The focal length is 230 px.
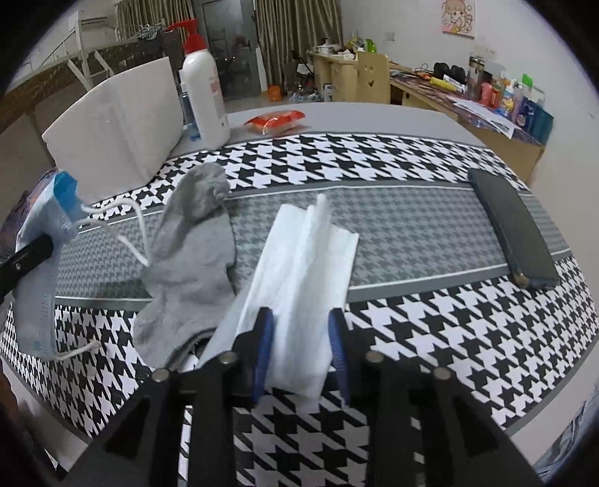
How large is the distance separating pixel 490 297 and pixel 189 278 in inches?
9.00

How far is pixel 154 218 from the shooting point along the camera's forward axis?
8.07 inches

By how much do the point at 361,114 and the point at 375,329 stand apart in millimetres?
358

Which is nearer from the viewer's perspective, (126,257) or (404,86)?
(126,257)

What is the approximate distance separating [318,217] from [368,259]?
0.154ft

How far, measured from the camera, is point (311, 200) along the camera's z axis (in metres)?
0.198

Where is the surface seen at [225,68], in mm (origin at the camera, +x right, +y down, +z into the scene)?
(-1188, -2964, 2595)

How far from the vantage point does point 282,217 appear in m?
0.153

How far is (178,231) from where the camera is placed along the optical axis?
0.166m

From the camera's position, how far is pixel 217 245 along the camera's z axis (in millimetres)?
173

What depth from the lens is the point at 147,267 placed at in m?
0.149

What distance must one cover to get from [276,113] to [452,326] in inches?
13.00

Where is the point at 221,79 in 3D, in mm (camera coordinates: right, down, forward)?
(-1267, -2841, 2750)

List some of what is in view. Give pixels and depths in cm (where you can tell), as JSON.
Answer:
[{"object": "grey sock", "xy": [191, 270], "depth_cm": 16.0}, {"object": "dark phone", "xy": [513, 232]}, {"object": "folded white tissue", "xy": [303, 270], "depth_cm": 13.0}]

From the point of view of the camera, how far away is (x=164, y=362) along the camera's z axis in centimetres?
10.8

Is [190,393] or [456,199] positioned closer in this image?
[190,393]

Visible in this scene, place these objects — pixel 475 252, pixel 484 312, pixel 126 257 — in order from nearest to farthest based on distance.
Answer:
pixel 484 312, pixel 475 252, pixel 126 257

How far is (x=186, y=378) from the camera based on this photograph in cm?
6.9
